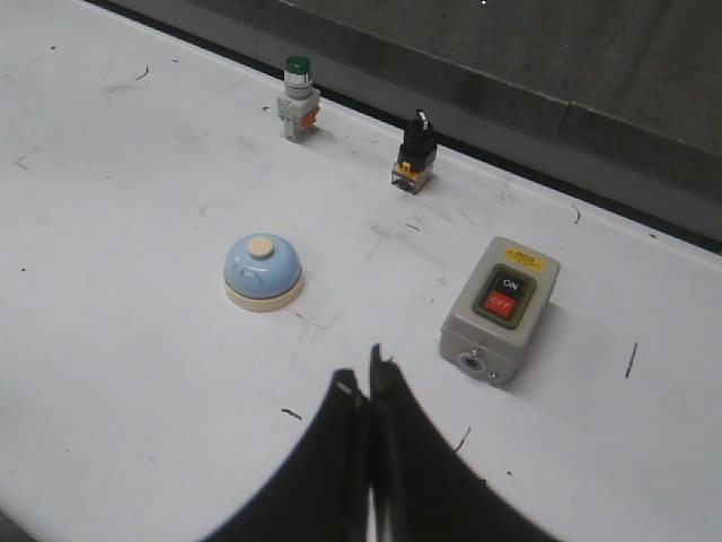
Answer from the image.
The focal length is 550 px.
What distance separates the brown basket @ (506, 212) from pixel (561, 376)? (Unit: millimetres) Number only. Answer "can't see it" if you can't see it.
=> can't see it
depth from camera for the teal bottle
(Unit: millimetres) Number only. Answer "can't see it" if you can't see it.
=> can't see it
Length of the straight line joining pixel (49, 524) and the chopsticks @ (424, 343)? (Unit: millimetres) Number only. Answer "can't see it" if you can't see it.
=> can't see it
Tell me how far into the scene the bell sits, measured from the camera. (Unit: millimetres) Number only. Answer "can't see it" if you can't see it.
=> 414
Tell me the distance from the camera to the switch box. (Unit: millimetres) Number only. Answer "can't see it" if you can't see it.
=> 382
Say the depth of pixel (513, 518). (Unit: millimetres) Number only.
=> 64
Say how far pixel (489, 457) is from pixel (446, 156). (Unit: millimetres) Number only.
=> 321
